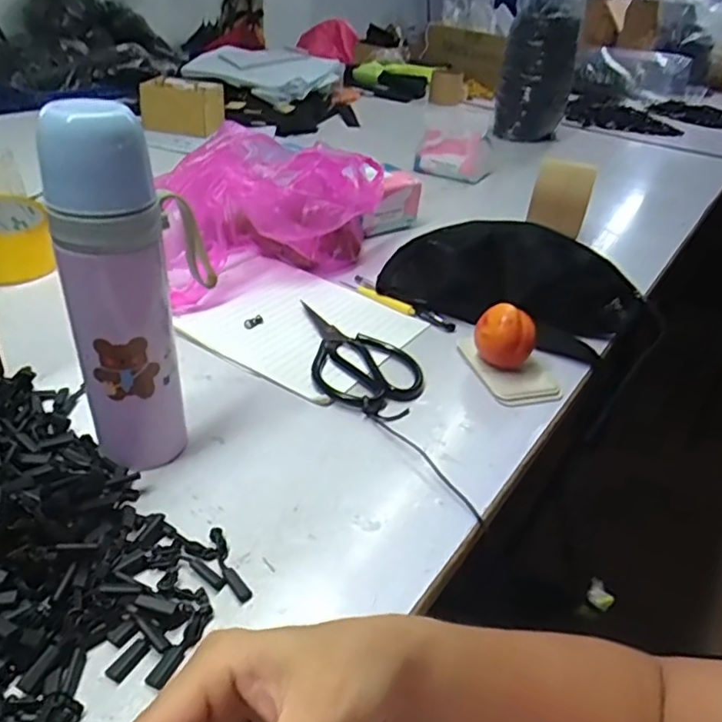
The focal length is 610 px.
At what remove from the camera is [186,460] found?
0.460 meters

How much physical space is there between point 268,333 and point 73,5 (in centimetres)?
226.6

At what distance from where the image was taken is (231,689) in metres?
0.211

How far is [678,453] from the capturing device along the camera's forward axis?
2007 mm

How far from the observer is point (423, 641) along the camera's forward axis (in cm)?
25.7

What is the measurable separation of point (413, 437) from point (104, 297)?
0.839ft

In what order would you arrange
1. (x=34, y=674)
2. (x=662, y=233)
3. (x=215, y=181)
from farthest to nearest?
(x=662, y=233) → (x=215, y=181) → (x=34, y=674)

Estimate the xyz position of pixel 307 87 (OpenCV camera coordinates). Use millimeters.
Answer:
(-114, -578, 1299)

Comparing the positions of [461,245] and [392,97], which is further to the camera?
[392,97]

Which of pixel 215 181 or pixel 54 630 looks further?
pixel 215 181

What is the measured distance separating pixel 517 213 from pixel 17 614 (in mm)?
1120

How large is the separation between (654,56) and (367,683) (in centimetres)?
234.8

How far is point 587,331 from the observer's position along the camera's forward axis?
2.129ft

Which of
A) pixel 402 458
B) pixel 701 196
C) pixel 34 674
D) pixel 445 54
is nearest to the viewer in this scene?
pixel 34 674

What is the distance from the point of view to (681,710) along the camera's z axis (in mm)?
290

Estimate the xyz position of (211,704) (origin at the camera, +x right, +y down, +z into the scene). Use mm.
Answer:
(-52, 120, 208)

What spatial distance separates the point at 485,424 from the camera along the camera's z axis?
528mm

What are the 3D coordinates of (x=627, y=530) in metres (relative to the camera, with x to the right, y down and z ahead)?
(0.911, 0.581, 2.046)

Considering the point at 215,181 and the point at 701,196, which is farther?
the point at 701,196

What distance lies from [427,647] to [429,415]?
281 mm

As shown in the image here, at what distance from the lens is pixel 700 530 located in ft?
6.602

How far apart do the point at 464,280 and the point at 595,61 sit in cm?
161.2

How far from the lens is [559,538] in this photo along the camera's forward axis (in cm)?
207.0
